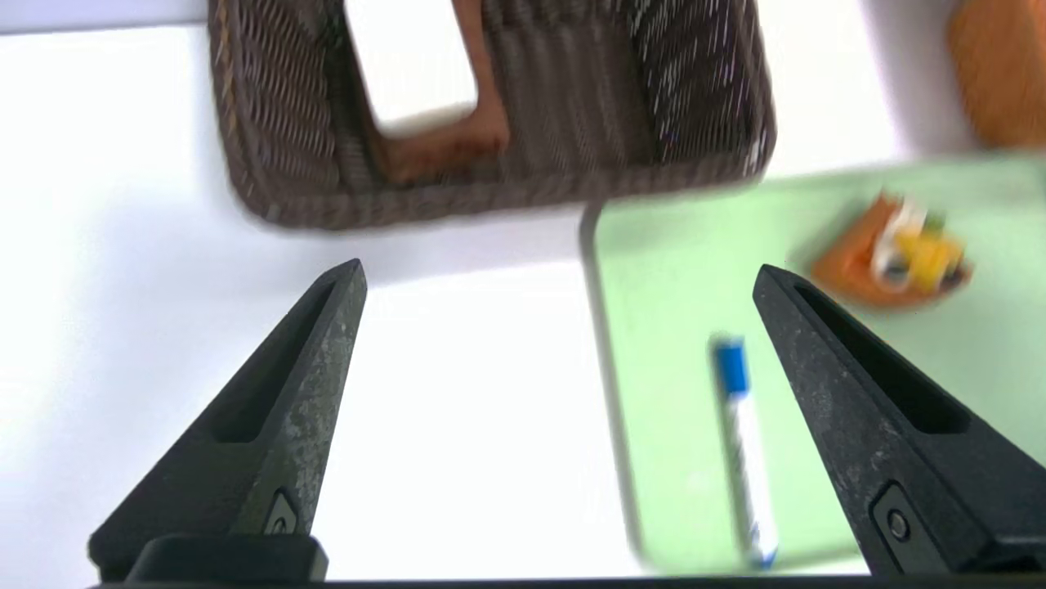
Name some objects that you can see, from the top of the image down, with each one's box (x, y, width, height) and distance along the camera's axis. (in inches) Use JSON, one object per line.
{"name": "dark brown wicker basket", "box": [209, 0, 567, 230], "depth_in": 15.5}
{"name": "green tray", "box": [592, 158, 454, 416], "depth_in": 15.0}
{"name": "brown snack packet", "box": [811, 194, 146, 115], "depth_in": 14.0}
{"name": "blue and white marker", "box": [715, 339, 64, 230], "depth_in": 13.3}

